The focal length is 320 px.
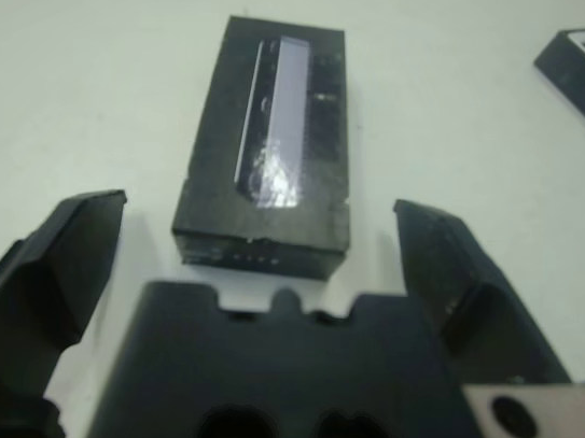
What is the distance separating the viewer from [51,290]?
6.8 cm

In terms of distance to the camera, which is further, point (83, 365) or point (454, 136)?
point (454, 136)

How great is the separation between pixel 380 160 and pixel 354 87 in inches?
1.91

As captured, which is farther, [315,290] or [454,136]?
[454,136]

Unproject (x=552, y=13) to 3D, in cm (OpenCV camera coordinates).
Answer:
(18.8, -15.0, 24.6)

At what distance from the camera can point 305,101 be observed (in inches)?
4.82

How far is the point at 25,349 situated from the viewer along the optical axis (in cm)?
6.2

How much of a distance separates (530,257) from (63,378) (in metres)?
0.167

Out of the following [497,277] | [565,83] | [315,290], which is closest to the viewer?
[497,277]

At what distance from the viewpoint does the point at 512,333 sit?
2.66 inches

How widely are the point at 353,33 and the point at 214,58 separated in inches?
3.35

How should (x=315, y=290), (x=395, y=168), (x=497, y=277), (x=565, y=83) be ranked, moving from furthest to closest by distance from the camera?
(x=565, y=83) > (x=395, y=168) > (x=315, y=290) > (x=497, y=277)

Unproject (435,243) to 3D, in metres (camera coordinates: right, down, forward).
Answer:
(0.038, 0.007, 0.089)

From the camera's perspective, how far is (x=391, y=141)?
153mm

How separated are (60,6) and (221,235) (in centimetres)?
18.3

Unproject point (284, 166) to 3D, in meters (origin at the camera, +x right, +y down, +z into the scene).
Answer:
(-0.003, -0.017, 0.106)

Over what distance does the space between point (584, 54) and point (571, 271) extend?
4.91 inches

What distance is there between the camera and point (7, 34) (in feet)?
0.500

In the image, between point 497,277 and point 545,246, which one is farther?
point 545,246

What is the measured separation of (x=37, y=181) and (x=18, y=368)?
0.083 metres

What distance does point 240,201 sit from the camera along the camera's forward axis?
0.097 m

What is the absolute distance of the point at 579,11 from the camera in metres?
0.257

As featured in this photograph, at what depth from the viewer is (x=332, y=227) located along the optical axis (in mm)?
98
